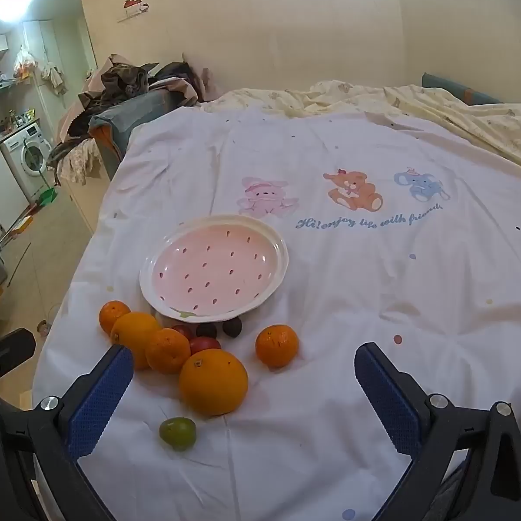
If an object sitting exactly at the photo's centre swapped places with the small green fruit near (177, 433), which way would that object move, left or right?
left
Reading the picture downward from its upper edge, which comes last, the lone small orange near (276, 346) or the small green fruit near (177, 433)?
the small green fruit
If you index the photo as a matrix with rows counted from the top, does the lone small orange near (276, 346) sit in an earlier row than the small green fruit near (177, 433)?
yes
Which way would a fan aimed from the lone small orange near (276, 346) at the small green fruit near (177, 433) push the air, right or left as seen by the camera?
left
